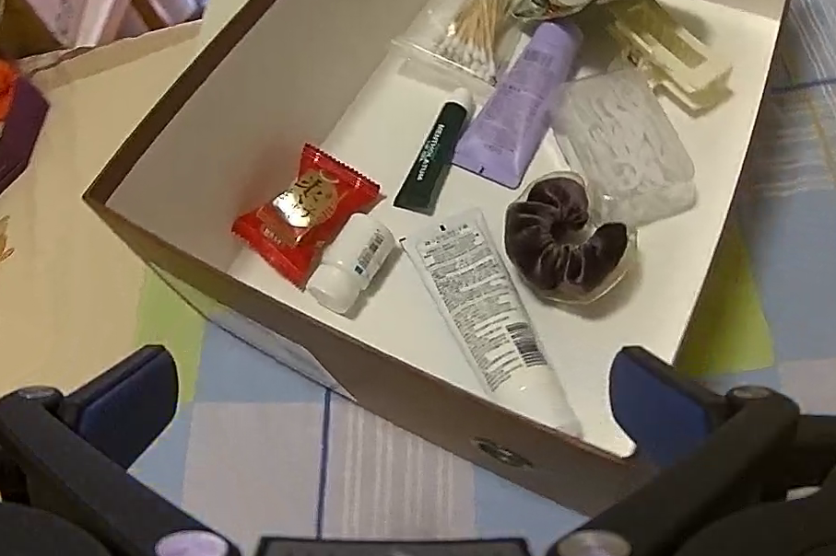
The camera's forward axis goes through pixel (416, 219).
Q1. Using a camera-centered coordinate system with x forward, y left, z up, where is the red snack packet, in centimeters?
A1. (36.5, 4.7, -1.5)

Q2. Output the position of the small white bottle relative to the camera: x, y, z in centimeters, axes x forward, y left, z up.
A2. (34.4, 2.1, -3.9)

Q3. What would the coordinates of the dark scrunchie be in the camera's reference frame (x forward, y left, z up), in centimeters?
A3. (31.2, -7.7, -2.7)

